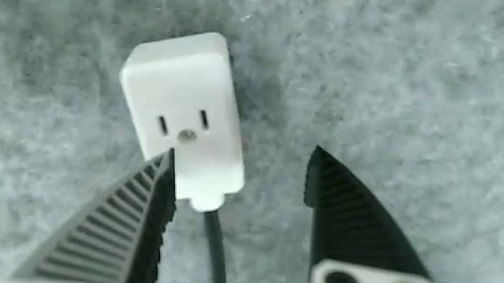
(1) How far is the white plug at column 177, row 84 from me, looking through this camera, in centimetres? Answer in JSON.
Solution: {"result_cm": 11.5}
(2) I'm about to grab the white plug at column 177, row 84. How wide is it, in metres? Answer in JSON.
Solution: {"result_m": 0.031}
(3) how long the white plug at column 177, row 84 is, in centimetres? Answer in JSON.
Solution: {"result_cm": 5.7}
